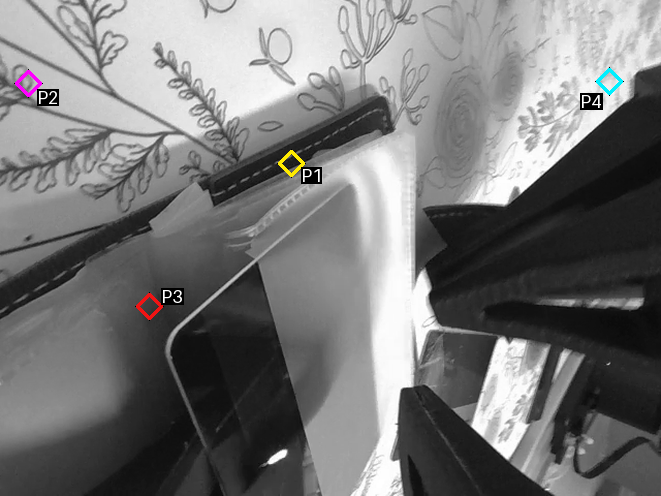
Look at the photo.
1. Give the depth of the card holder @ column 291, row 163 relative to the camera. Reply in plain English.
Along the camera's viewing axis, the card holder @ column 291, row 163 is 97 millimeters out.
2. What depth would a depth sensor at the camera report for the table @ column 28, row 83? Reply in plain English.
The camera depth at the table @ column 28, row 83 is 59 millimeters.
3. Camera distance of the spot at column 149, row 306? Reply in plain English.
The camera's distance to the spot at column 149, row 306 comes out to 76 millimeters.
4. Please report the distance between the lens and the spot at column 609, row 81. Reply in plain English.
The spot at column 609, row 81 appears at a camera distance of 305 millimeters.
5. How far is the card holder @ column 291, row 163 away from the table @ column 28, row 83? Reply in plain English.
A string stretched from the card holder @ column 291, row 163 to the table @ column 28, row 83 would measure 50 millimeters.
